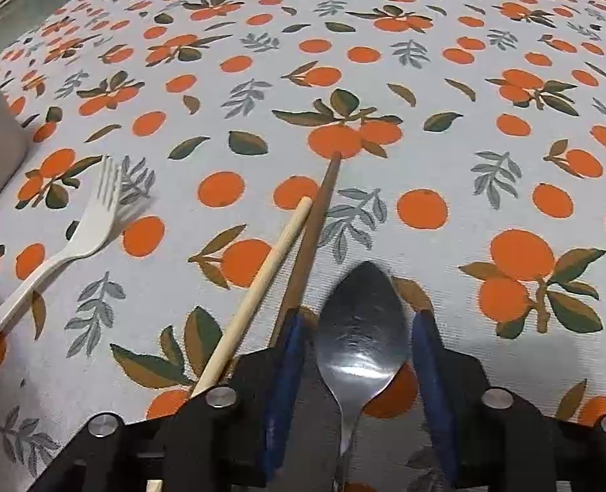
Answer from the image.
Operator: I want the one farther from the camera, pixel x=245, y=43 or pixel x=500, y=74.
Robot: pixel x=245, y=43
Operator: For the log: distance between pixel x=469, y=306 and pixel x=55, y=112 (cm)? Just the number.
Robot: 28.8
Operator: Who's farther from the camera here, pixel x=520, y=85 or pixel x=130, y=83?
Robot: pixel x=130, y=83
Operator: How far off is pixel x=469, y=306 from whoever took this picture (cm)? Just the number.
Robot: 13.0
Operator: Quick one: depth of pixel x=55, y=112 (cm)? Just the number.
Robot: 23.8
